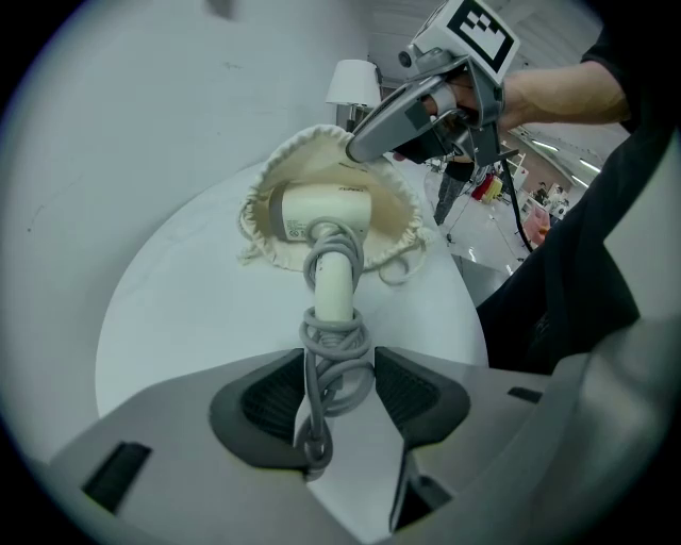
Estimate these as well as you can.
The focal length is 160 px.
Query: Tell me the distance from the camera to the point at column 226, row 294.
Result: That's 156mm.
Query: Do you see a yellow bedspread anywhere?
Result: No.
